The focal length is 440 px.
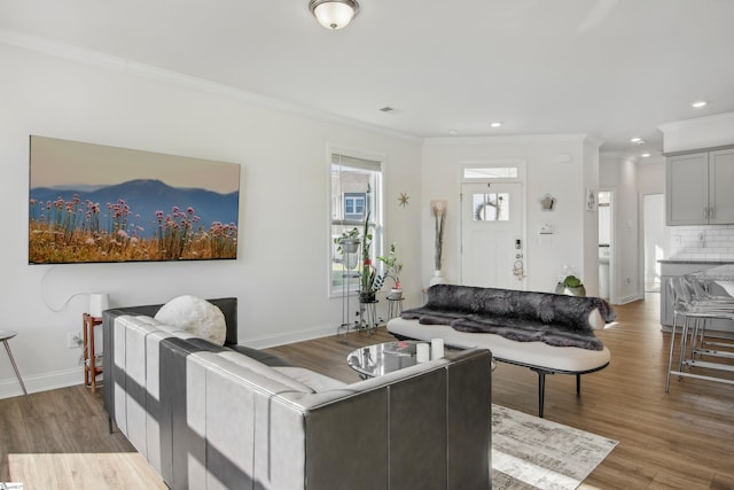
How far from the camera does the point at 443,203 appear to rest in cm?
659

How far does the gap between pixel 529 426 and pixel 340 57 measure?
312 centimetres

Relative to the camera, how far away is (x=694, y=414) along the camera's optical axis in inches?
118

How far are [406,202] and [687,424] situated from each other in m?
4.33

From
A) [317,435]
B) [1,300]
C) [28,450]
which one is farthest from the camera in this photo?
[1,300]

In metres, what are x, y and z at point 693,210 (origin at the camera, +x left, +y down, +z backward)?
(-4.34, -0.46, -5.90)

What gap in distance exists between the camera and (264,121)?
4.80 metres

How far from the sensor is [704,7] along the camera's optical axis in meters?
2.91

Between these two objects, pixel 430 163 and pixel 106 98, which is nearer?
pixel 106 98

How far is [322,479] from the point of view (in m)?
1.16

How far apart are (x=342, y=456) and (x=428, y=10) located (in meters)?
2.78

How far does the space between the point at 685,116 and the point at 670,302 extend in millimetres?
2357

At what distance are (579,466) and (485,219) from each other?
15.4 feet

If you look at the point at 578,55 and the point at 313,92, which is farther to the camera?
the point at 313,92

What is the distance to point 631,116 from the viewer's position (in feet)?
18.3

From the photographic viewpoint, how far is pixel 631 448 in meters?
2.52

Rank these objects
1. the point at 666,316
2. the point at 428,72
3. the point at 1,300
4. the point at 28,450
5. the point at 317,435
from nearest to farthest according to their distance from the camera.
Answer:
the point at 317,435 < the point at 28,450 < the point at 1,300 < the point at 428,72 < the point at 666,316

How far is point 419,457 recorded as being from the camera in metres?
1.46

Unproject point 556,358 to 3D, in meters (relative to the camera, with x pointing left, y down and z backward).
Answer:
(-1.25, 0.75, -2.93)

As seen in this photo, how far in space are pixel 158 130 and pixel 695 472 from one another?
4536mm

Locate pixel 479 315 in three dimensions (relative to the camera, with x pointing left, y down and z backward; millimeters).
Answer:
(-1043, 646, -4102)

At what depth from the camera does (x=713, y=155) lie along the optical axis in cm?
564

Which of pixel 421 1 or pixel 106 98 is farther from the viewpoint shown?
pixel 106 98
